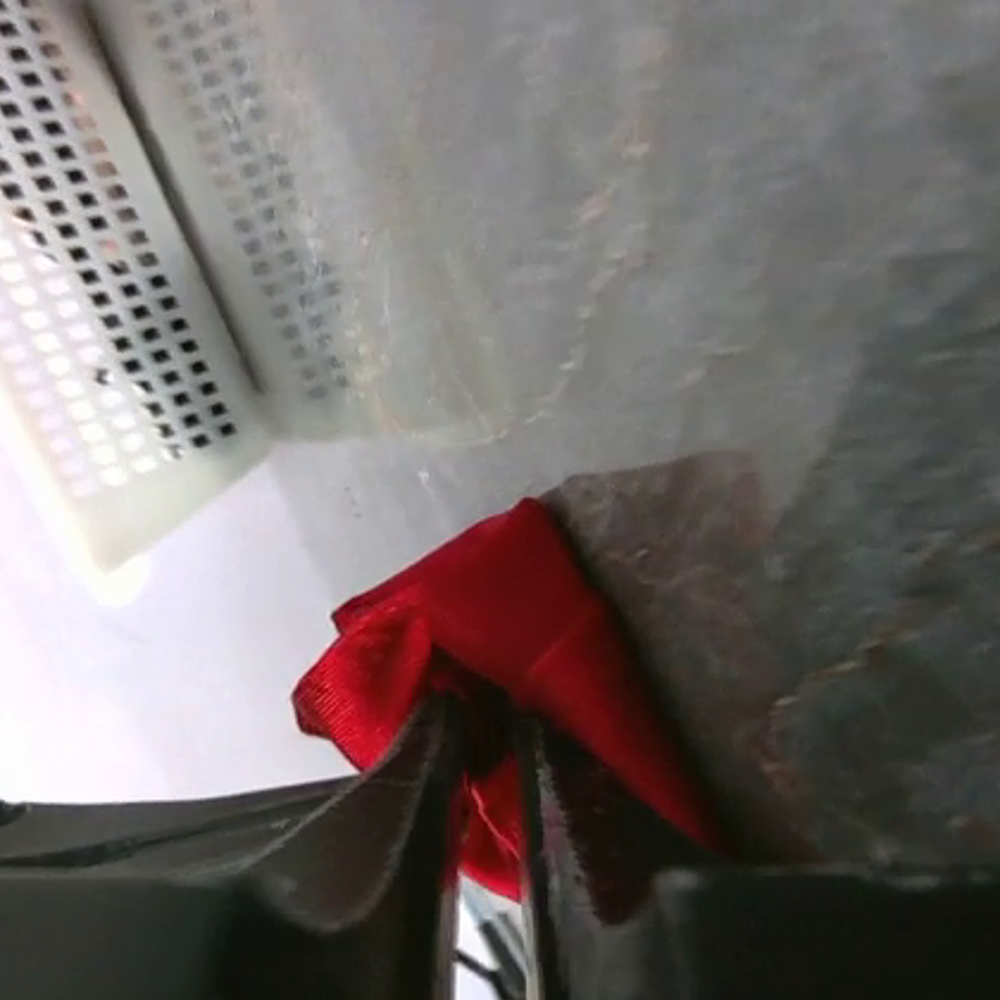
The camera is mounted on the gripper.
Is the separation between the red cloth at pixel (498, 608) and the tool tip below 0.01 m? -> No.
